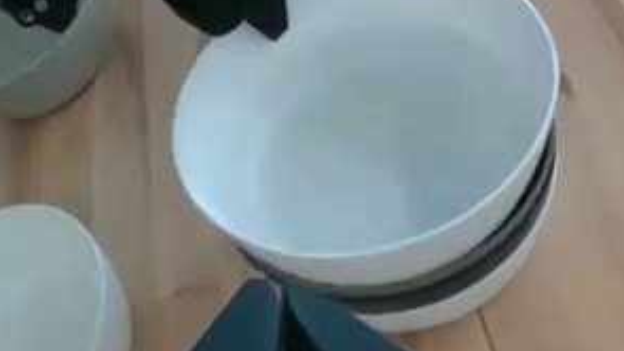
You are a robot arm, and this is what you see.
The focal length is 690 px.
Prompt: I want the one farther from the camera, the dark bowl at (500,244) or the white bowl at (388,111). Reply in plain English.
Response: It's the white bowl.

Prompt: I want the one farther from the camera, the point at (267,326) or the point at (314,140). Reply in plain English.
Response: It's the point at (314,140).

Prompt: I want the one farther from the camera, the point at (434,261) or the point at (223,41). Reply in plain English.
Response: It's the point at (223,41).

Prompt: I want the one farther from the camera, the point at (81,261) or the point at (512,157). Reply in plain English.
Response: It's the point at (81,261).

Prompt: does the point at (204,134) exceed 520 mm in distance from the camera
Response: No.

